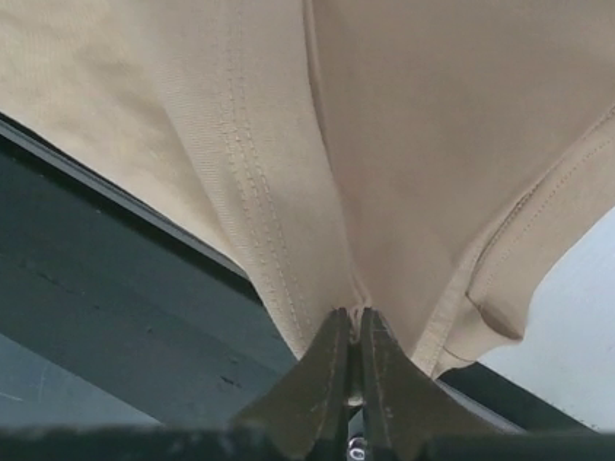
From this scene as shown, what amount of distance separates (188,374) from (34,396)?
13.0 cm

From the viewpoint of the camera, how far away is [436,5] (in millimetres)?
199

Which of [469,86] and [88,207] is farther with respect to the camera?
[88,207]

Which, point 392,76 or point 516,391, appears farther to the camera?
point 516,391

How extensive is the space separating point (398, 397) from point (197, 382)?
272 millimetres

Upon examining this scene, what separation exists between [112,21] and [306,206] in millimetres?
119

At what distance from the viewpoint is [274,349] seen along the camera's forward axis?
0.309m

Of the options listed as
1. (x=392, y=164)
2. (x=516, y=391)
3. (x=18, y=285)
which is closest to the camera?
(x=392, y=164)

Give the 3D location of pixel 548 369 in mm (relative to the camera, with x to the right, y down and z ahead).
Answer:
(119, 69, 268)

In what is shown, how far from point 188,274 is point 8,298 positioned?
0.122 meters

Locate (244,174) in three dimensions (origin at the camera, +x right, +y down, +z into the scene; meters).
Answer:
(-0.019, -0.017, 0.177)

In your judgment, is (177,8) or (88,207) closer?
(177,8)

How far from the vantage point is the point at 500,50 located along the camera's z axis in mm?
199

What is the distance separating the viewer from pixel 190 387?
13.47 inches

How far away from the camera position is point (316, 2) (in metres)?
0.208

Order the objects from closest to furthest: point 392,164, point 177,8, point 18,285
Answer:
point 177,8, point 392,164, point 18,285

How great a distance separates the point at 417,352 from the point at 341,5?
14.9 cm

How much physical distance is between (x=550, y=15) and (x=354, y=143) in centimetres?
8.6

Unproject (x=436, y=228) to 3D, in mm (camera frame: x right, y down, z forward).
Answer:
(54, -1, 237)

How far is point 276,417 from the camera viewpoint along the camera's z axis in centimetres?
7.9

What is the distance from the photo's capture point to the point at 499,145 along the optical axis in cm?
21.4

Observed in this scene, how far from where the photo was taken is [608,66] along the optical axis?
0.188 meters

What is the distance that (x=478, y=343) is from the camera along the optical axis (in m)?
0.253
